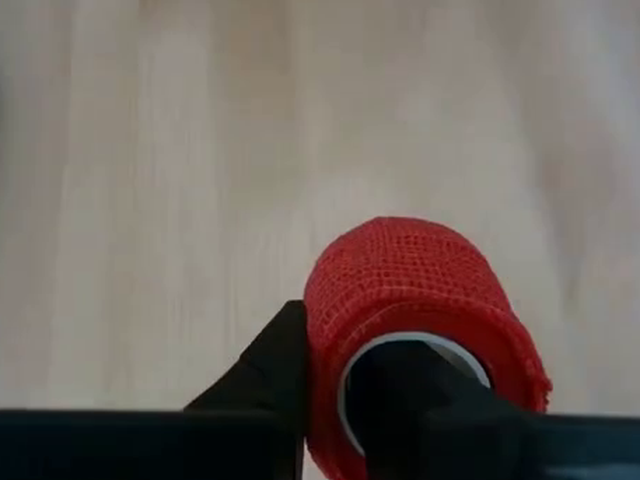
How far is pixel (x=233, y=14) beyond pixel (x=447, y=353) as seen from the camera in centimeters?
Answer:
~17.2 centimeters
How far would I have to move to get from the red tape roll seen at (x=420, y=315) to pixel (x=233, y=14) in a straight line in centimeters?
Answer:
~23.5 centimeters
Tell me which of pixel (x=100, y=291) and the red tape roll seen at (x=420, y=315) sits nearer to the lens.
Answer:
the red tape roll seen at (x=420, y=315)
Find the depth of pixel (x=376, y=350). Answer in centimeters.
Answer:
~8.1 centimeters
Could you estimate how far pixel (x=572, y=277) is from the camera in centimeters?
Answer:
~18.8 centimeters
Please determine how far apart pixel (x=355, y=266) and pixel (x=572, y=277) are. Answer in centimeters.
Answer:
~13.3 centimeters
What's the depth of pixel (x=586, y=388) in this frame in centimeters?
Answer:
~17.6 centimeters
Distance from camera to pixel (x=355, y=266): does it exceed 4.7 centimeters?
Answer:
yes
